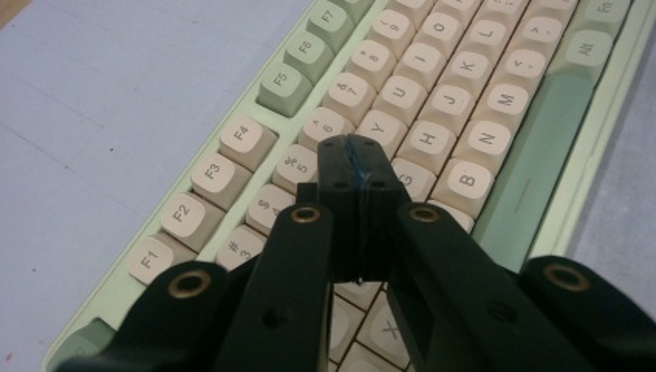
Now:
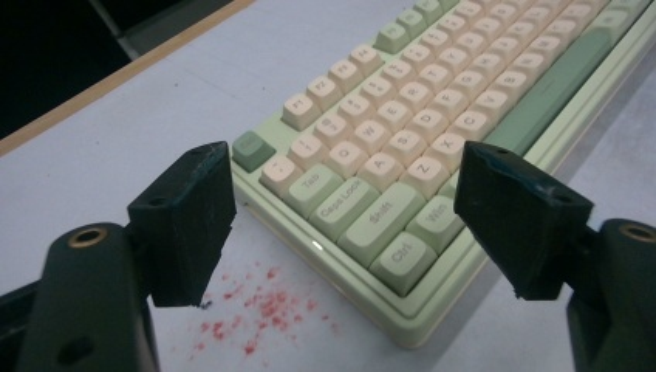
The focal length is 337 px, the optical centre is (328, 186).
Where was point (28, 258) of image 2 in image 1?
out of view
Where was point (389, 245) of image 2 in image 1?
out of view
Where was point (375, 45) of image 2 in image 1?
[260, 101]
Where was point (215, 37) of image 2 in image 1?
[23, 42]
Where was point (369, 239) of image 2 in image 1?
out of view
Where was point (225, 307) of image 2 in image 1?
out of view
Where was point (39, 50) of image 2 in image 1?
out of view
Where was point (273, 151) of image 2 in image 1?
hidden
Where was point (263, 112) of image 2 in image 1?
[118, 200]
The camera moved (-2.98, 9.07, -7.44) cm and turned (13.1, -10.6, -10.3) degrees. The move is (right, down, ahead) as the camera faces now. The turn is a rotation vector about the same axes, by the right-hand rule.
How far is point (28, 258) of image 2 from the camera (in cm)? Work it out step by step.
In image 1: out of view, so can't triangulate
Depth ≈ 22.3 cm
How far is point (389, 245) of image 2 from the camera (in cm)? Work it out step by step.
In image 1: out of view, so can't triangulate
Depth ≈ 13.6 cm
